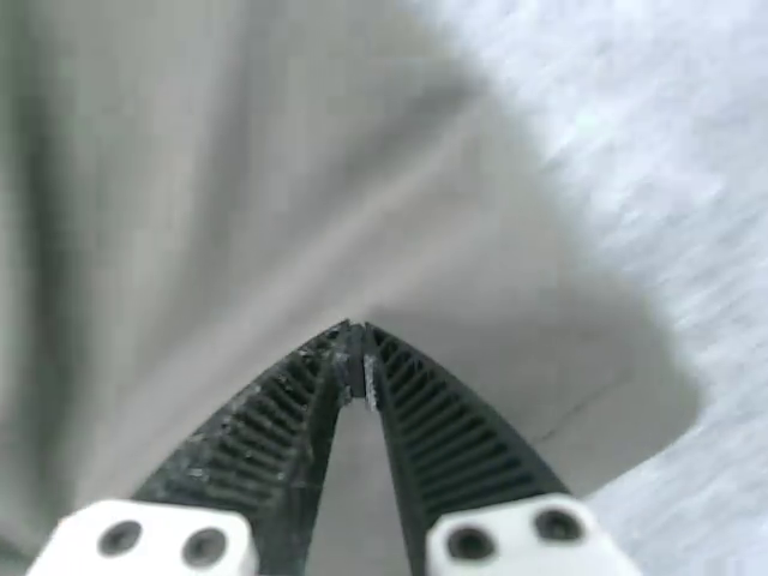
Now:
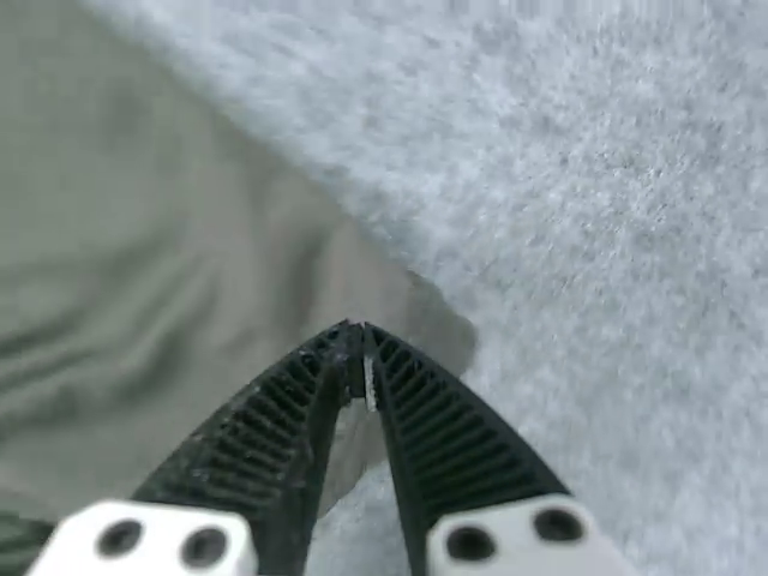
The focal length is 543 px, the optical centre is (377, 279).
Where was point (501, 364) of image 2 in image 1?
[723, 407]
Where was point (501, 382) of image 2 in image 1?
[717, 426]
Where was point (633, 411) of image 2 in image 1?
out of view
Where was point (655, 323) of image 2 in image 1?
out of view
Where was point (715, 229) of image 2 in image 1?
out of view
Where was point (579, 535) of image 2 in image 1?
on the gripper
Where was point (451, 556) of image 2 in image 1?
on the gripper
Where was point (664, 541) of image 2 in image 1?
out of view
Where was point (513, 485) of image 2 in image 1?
on the gripper
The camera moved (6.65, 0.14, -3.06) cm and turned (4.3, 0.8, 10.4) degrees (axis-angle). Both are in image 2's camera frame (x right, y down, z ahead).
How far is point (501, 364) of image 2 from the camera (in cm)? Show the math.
Match in image 1: (723, 407)
Lens distortion: small
Without the rotation = (723, 407) rotated by (-4.3, -0.8, -10.4) degrees = (739, 384)
Shift in x = 739 − 501 = 238 px
Pixels from centre = 739 − 377 = 362 px
Depth = (focal length × move right − pixels from centre × move ahead) / shift = (543 × 6.65 − 362 × (-3.06)) / 238 = (3610.95 − (-1107.72)) / 238 = 4718.67 / 238 = 19.8 cm
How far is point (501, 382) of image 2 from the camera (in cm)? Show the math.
Match in image 1: (717, 426)
Lens distortion: small
Without the rotation = (717, 426) rotated by (-4.3, -0.8, -10.4) degrees = (738, 404)
Shift in x = 738 − 501 = 237 px
Pixels from centre = 738 − 377 = 361 px
Depth = (focal length × move right − pixels from centre × move ahead) / shift = (543 × 6.65 − 361 × (-3.06)) / 237 = (3610.95 − (-1104.66)) / 237 = 4715.61 / 237 = 19.9 cm
